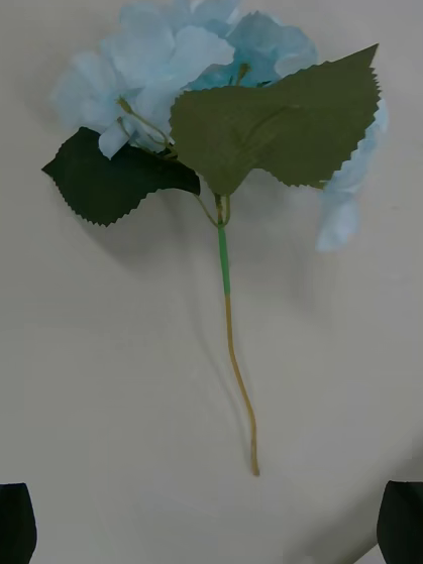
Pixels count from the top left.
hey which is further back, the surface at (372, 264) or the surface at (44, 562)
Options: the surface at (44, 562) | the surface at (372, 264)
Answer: the surface at (44, 562)
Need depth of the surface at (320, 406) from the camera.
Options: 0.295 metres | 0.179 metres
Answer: 0.295 metres
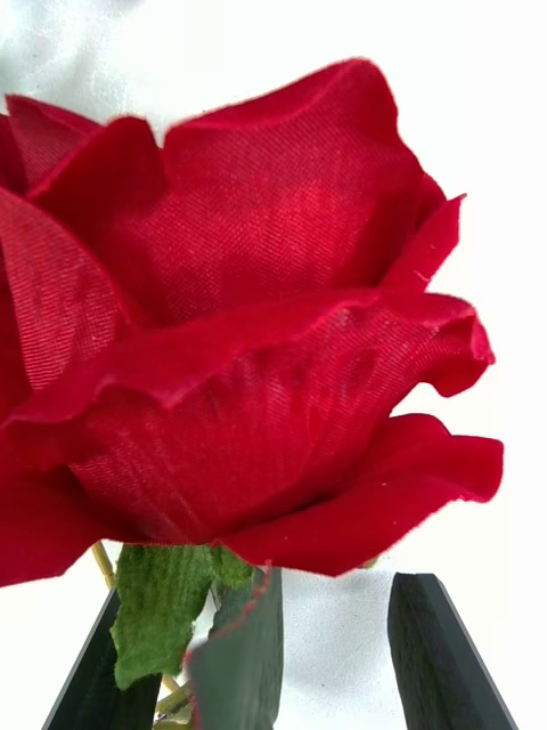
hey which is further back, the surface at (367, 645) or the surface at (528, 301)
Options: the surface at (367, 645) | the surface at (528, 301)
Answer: the surface at (367, 645)
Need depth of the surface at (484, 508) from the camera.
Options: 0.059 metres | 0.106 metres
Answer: 0.106 metres
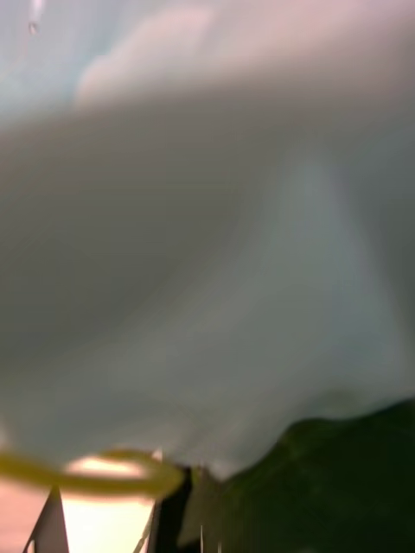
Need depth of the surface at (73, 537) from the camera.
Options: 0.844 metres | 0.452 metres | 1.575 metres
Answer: 0.452 metres
